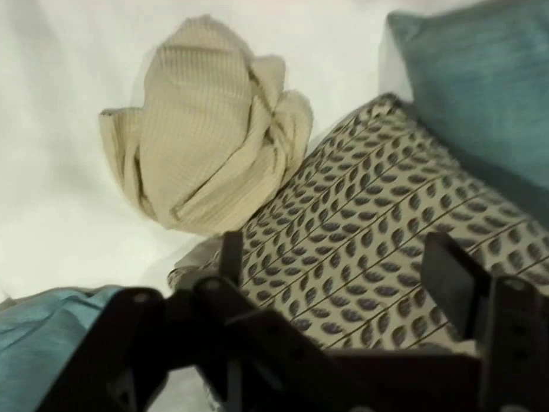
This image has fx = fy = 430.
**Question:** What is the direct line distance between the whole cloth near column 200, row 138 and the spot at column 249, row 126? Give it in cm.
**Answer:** roughly 6.8 centimeters

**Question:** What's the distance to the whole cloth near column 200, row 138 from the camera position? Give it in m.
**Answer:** roughly 0.578 meters

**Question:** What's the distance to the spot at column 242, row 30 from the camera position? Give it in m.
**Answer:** roughly 0.568 meters

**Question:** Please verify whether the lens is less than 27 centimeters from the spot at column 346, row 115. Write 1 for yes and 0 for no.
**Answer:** 0

